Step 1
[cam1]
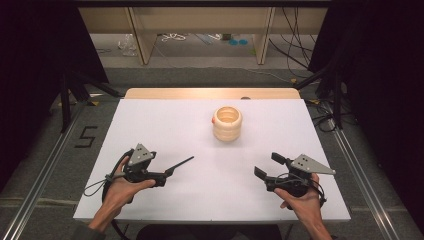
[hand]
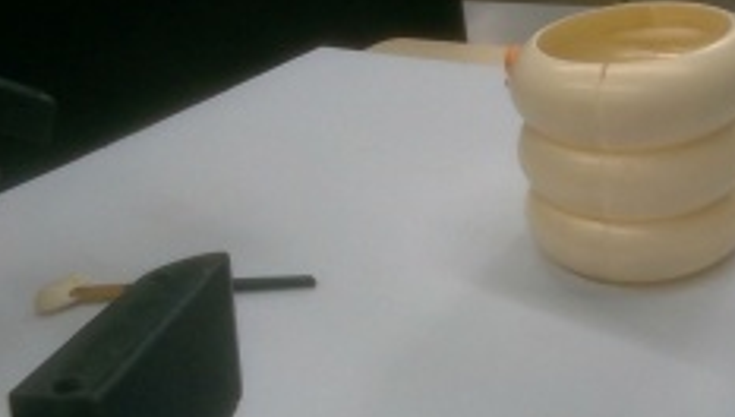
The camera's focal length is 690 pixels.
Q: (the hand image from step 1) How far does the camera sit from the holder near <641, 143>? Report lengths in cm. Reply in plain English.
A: Its depth is about 25.1 centimeters.
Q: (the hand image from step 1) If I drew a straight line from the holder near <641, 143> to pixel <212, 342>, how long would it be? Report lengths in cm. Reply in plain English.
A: About 20.6 centimeters apart.
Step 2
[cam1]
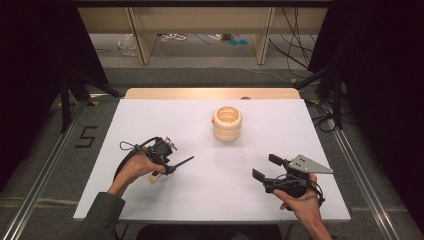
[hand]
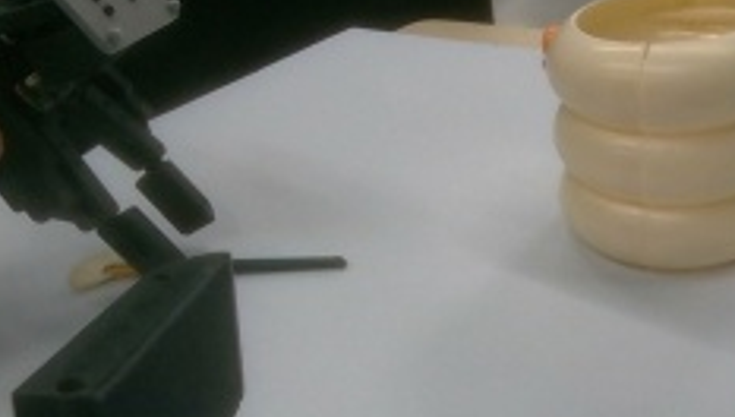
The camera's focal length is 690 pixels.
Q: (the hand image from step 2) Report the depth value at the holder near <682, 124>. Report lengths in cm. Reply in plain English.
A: Close to 24.2 centimeters.
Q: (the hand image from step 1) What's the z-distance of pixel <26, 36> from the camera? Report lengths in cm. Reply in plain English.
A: Approximately 83.7 centimeters.
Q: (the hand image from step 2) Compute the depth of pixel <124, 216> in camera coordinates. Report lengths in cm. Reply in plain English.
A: It's roughly 33.9 centimeters from the lens.
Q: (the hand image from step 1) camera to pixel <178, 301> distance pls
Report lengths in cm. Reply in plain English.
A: Somewhere near 8.5 centimeters.
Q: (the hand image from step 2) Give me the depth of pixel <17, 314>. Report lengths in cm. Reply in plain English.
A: The camera is 38.4 centimeters from pixel <17, 314>.
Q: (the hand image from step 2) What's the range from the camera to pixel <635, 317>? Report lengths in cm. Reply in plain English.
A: 26.5 centimeters.
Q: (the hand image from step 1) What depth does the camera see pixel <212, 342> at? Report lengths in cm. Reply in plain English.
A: 9.2 centimeters or so.
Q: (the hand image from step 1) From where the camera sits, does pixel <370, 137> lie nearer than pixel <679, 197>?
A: No.
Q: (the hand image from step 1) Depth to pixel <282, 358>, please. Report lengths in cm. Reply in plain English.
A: About 30.7 centimeters.
